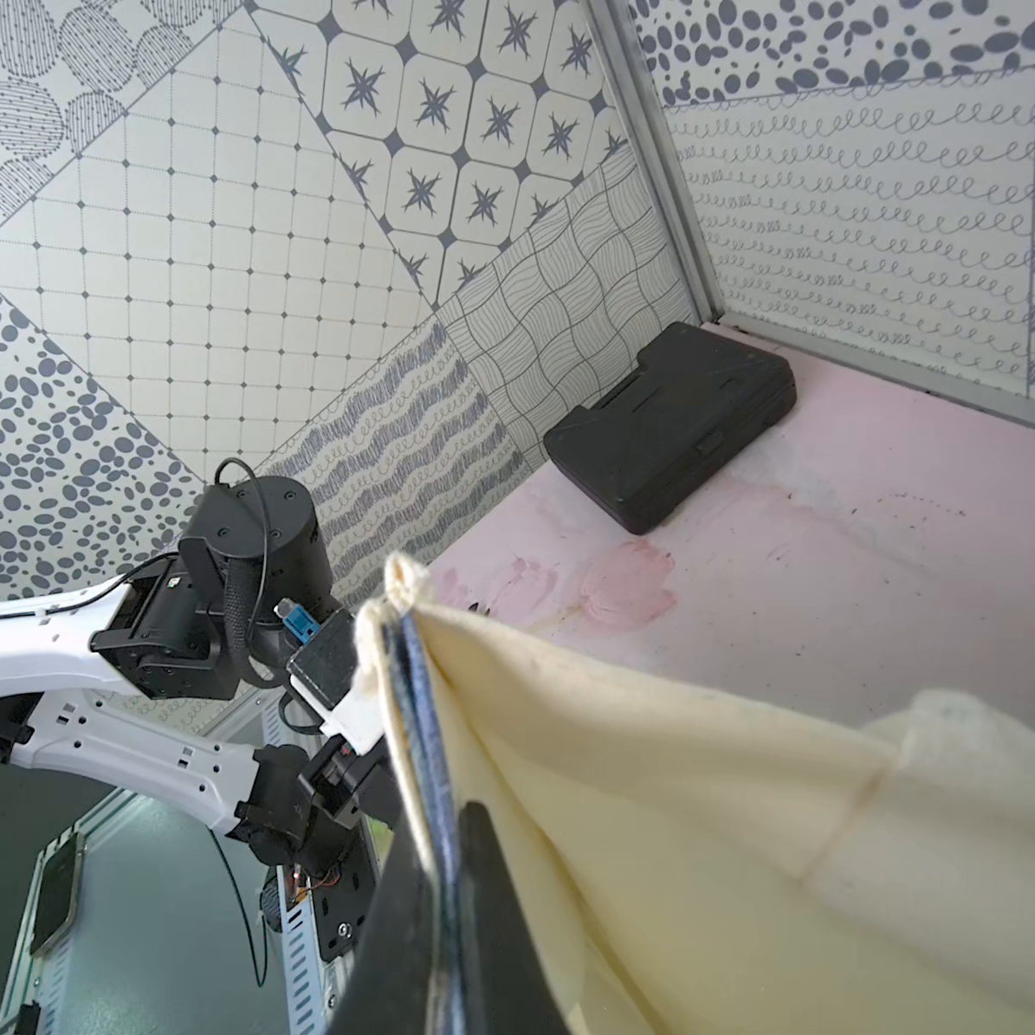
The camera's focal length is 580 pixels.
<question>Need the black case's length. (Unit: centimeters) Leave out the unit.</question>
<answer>23.3</answer>
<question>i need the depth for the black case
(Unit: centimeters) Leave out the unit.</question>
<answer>64.2</answer>
